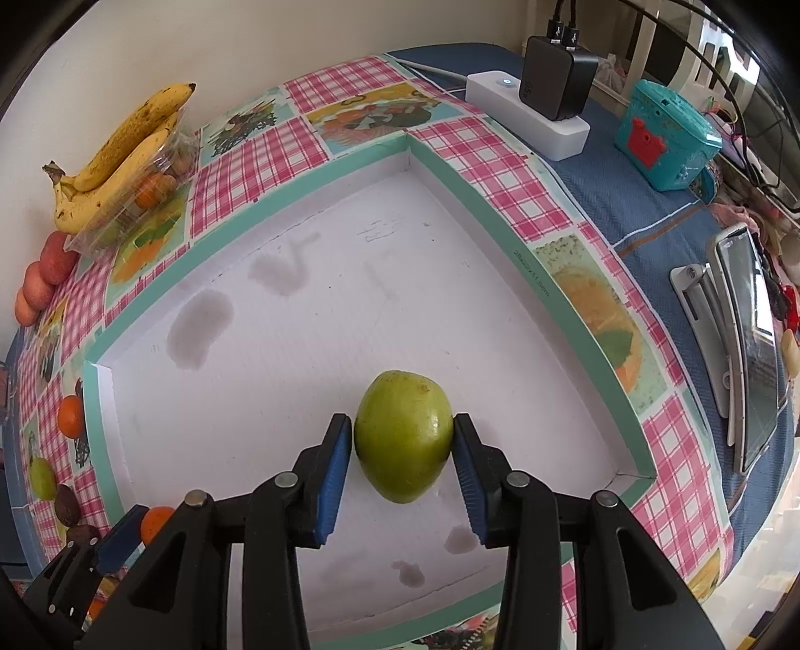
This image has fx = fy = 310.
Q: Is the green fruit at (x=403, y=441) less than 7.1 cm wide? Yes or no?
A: Yes
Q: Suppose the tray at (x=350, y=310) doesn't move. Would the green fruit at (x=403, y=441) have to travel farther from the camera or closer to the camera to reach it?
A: Farther
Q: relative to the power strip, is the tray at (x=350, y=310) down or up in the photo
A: Down
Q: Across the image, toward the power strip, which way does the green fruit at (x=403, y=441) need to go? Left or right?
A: Right
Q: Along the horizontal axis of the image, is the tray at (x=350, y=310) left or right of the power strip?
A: Left
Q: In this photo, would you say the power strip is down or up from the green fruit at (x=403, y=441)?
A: Up
